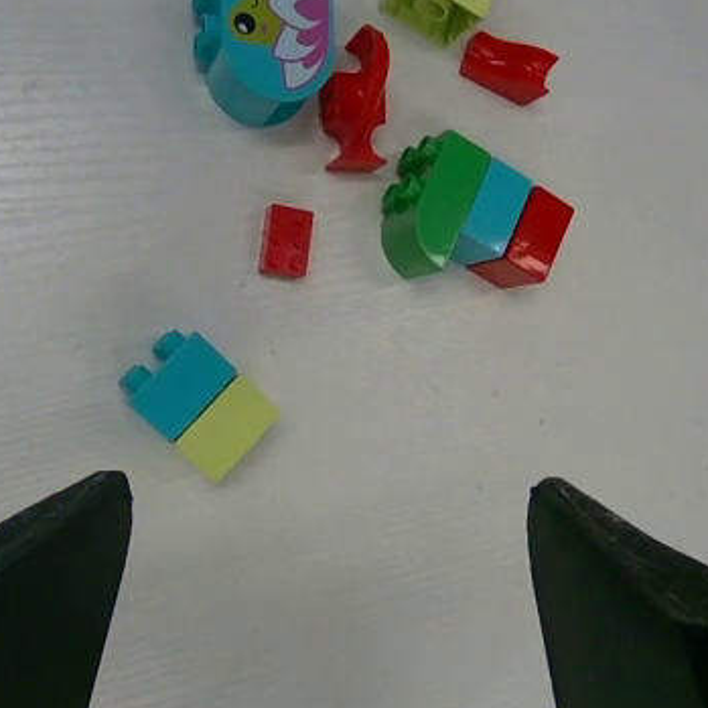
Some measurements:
### If the small green plastic brick at 427,205 slides left in the image, does the sideways gap between it and the pale yellow-green square plastic brick at 242,414 get smaller?
yes

### If the items were listed from top to bottom as they appear in the image, would the small green plastic brick at 427,205 come before the pale yellow-green square plastic brick at 242,414?
yes

### If the picture were mirrored top-to-bottom, would the pale yellow-green square plastic brick at 242,414 then sit nearer the top edge than the small green plastic brick at 427,205?
yes

### For a vector drawn from the pale yellow-green square plastic brick at 242,414 to the small green plastic brick at 427,205 in image coordinates, does its horizontal component point right or left?
right

